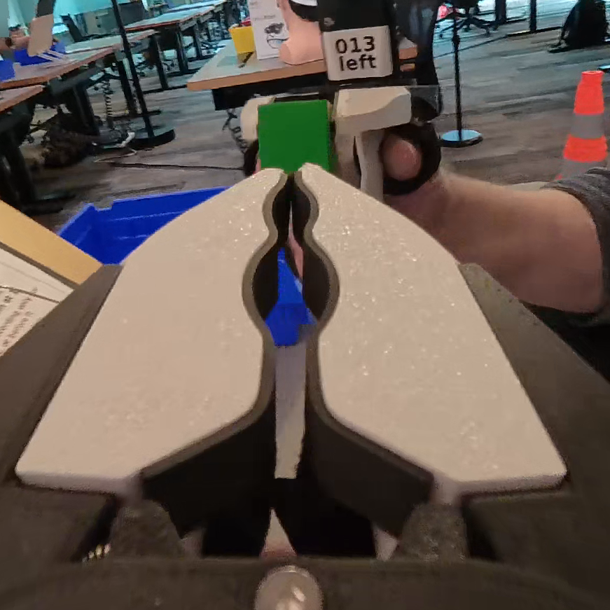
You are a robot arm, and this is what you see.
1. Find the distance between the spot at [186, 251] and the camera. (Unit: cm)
9.7 centimetres
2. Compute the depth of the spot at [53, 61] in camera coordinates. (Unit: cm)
333.4 centimetres
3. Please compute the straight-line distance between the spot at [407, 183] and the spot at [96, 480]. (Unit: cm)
22.0 centimetres
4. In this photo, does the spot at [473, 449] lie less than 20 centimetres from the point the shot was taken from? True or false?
true
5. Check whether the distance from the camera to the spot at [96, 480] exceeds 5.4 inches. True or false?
false
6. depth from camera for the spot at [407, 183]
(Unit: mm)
259 millimetres
